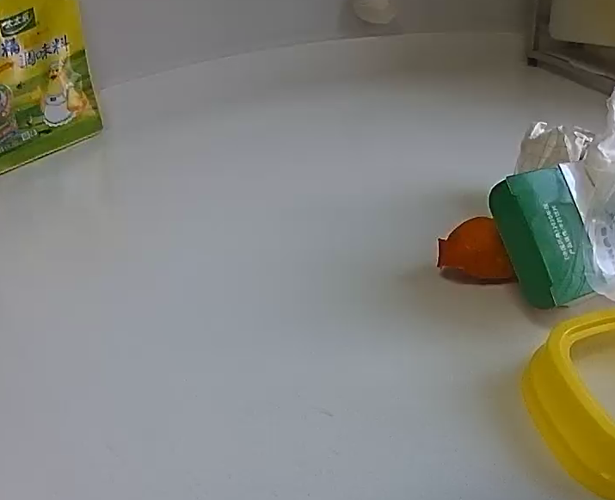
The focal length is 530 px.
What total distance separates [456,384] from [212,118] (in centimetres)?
36.9

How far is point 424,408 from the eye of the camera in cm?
16.1

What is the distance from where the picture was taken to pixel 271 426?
6.39 inches

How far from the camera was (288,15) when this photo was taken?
0.518 meters

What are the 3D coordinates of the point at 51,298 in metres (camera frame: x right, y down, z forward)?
(-0.133, 0.018, 0.249)

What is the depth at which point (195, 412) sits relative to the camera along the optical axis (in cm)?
17.2

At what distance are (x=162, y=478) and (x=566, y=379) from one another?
128 mm

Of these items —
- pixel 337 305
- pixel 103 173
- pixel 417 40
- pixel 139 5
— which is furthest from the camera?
pixel 417 40

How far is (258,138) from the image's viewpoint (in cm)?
39.8

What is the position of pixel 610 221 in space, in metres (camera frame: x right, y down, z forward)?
(0.112, -0.015, 0.176)

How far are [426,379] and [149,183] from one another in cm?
25.4

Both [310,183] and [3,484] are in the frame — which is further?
[310,183]

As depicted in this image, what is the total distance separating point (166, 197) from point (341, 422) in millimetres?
215

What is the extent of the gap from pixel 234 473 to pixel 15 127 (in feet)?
1.468

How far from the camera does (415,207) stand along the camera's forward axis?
276mm

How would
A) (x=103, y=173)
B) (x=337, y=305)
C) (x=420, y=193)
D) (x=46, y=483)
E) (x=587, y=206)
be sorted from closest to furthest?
(x=46, y=483) → (x=587, y=206) → (x=337, y=305) → (x=420, y=193) → (x=103, y=173)

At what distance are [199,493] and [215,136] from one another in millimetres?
323

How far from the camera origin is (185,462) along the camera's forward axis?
154 millimetres

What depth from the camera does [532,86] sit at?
500mm

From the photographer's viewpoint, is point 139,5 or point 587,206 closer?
point 587,206

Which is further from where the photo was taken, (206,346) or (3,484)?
(206,346)

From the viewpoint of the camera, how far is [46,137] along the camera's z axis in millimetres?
466

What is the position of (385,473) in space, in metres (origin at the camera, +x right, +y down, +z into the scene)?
(0.022, 0.064, 0.141)
